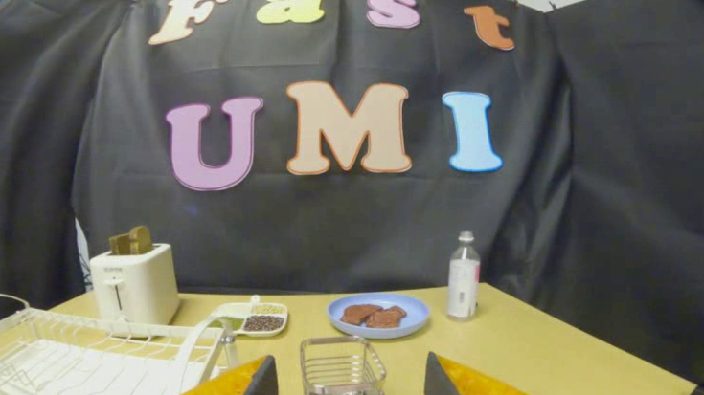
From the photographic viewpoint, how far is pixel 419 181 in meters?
0.967

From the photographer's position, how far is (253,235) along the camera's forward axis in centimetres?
88.8

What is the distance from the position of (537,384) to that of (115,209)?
1.149 meters

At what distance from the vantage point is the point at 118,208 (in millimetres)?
790

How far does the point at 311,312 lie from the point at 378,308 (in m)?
0.153

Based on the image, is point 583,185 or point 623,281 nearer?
point 623,281

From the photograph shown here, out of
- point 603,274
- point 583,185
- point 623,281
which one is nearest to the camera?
point 623,281

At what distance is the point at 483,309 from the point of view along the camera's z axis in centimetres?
66.3

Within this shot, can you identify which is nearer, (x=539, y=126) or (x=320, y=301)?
(x=320, y=301)

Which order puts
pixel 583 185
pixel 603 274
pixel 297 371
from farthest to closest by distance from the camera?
1. pixel 583 185
2. pixel 603 274
3. pixel 297 371

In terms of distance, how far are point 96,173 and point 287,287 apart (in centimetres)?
78.5

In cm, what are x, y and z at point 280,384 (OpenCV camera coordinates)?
(-9.9, 27.9, 33.7)

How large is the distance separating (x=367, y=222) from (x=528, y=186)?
0.587m

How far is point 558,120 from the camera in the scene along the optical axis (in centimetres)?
100.9

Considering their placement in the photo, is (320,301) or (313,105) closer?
(320,301)

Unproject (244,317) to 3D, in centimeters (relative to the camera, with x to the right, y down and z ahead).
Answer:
(-21.9, 26.9, 56.0)

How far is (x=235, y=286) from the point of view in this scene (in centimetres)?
87.5

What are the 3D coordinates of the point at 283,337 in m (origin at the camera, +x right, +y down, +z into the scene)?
(-0.126, 0.286, 0.505)

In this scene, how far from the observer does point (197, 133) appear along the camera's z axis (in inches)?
33.59

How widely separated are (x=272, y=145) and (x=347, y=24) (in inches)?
23.12

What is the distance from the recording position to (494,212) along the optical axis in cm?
94.0

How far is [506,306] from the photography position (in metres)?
0.672

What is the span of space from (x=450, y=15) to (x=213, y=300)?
1.431 meters
